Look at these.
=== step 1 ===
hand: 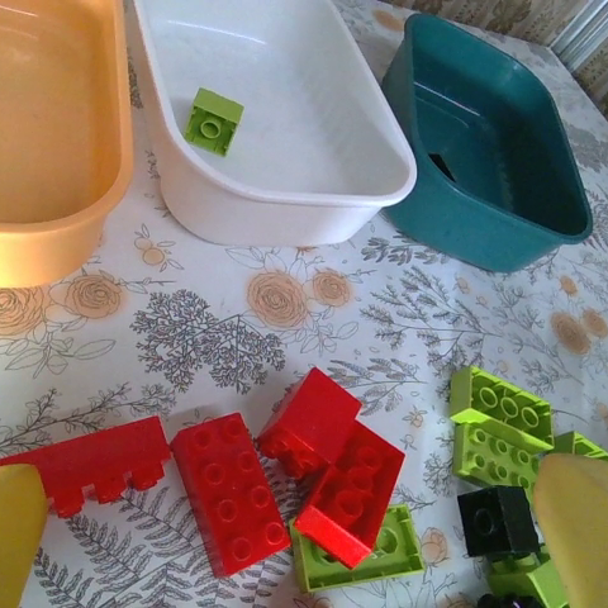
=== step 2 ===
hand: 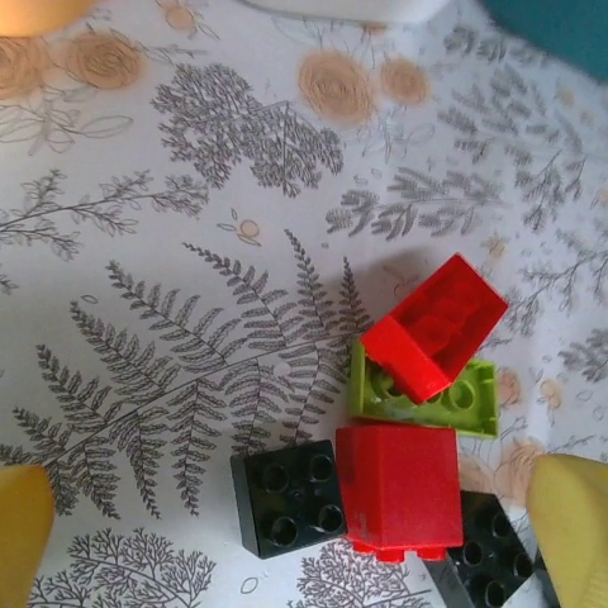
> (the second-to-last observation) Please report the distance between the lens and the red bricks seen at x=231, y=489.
Approx. 8.5in
